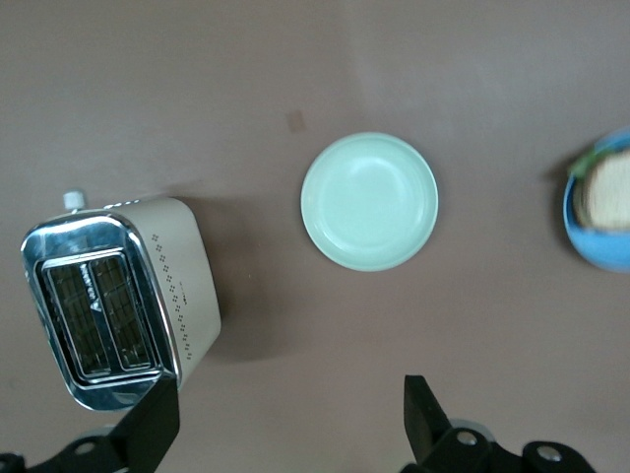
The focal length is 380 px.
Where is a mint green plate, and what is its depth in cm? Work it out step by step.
Pixel: (368, 189)
Edge pixels: (369, 133), (369, 270)
Apparent span = 270 - 133 = 137 px
Real span ≈ 20.3 cm
Distance from the camera = focal length * real span / apparent span = 380 * 20.3 / 137 = 56.3 cm
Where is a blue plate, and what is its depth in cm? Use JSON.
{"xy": [604, 248], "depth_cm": 56.5}
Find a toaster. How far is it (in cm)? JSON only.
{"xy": [119, 276], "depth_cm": 45.3}
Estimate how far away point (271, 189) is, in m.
0.588
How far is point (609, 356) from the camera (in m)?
0.610
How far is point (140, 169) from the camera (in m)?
0.593
